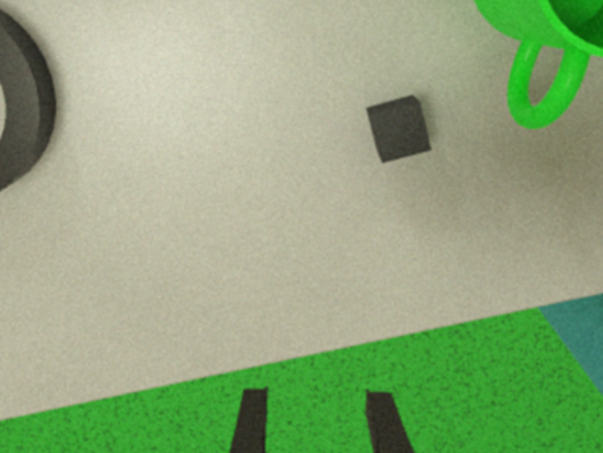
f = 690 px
[request] Is pixel (249, 327) nearer to the camera than pixel (43, 125), or the other way round? Use a full sentence.
[reply] From the camera's viewpoint, the closer of pixel (43, 125) and pixel (249, 327) is pixel (43, 125).
[request] Is pixel (482, 395) nearer to the camera than the cube at (398, 128), or the other way round? Use a full sentence.
[reply] From the camera's viewpoint, the closer of the cube at (398, 128) and pixel (482, 395) is the cube at (398, 128).
[request] Is pixel (407, 370) nearer to the camera than pixel (372, 207), or the other way round? Use a full sentence.
[reply] From the camera's viewpoint, the closer of pixel (372, 207) and pixel (407, 370) is pixel (372, 207).
[request] Work out how far pixel (146, 210) is from the camera's viewpoint. (in cm) Use a full sentence.
[reply] The photo places pixel (146, 210) at a depth of 38.4 cm.
